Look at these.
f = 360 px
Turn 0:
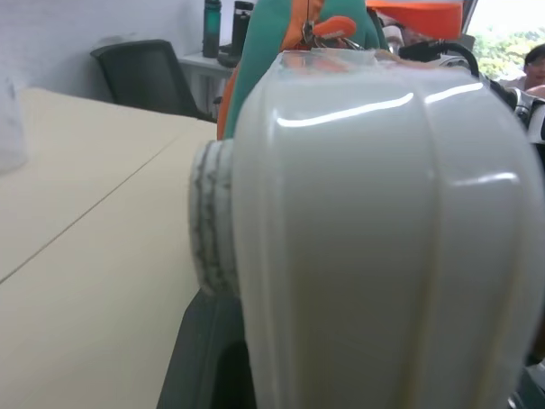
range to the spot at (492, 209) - 59 mm
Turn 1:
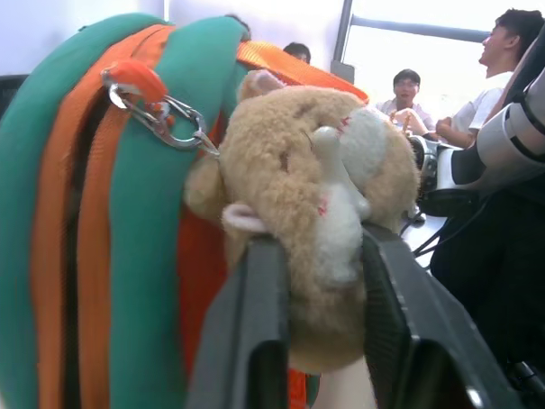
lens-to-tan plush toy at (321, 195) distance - 87 mm
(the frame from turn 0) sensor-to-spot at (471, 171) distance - 61 mm
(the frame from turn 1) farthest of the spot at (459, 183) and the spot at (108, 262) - the spot at (459, 183)
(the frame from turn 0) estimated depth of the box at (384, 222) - 58 mm
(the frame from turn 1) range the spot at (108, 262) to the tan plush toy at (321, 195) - 61 mm
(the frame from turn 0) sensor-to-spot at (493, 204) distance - 59 mm
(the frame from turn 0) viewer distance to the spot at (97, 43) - 911 mm
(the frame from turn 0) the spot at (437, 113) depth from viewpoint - 62 mm
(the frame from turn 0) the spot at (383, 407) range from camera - 57 mm
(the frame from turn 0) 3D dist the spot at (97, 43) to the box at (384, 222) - 1060 mm
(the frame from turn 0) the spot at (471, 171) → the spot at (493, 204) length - 7 mm
